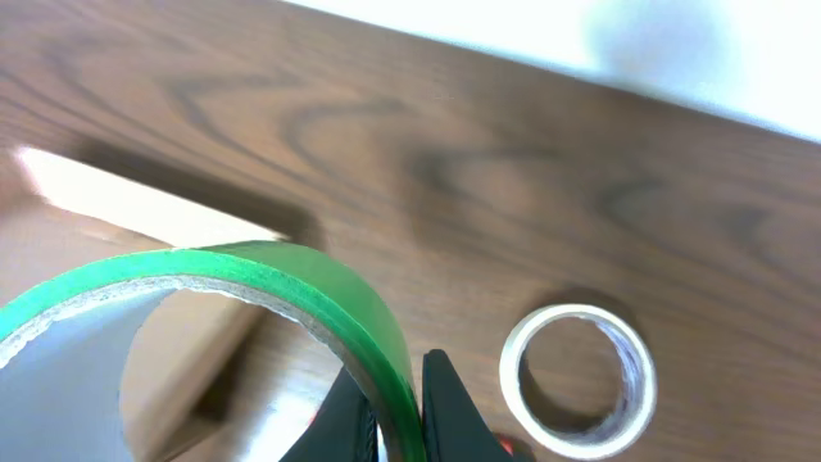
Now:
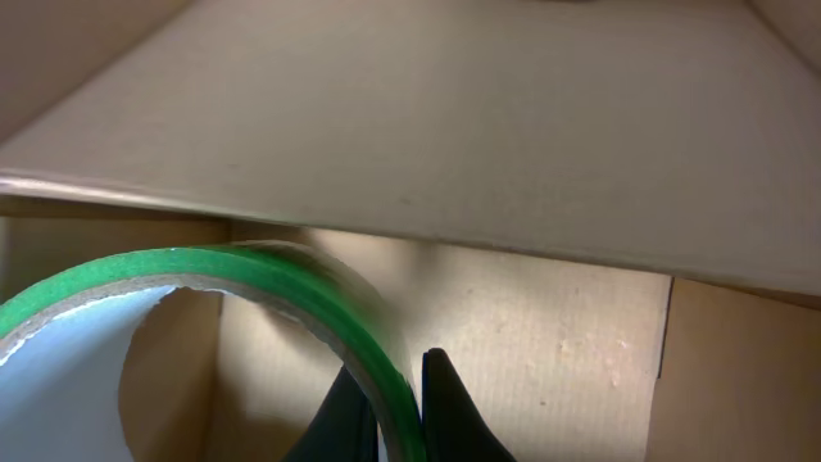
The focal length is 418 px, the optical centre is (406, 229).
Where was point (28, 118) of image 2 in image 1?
out of view
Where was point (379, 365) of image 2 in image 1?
on the gripper
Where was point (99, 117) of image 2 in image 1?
out of view
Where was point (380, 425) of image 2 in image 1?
on the gripper
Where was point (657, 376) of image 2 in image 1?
out of view
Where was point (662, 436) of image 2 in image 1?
out of view
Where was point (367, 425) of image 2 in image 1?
on the gripper
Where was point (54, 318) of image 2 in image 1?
on the gripper
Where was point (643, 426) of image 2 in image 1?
out of view
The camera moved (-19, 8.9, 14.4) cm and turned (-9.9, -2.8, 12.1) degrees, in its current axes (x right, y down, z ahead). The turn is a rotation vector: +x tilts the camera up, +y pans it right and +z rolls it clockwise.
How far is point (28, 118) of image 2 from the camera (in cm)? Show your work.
In image 1: out of view, so can't triangulate
Depth ≈ 9.3 cm
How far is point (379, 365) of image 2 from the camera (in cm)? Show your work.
In image 1: it moves with the camera, so can't triangulate
Depth ≈ 7.3 cm
